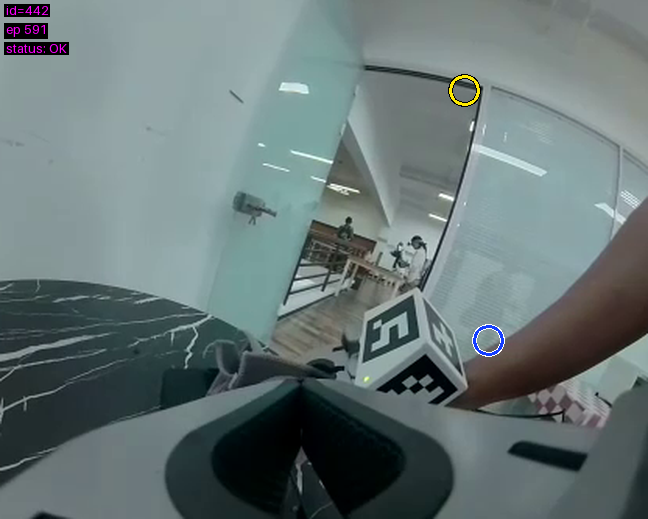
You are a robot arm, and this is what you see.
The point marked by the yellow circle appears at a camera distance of 133.0 cm.
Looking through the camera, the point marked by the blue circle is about 132.2 cm away.
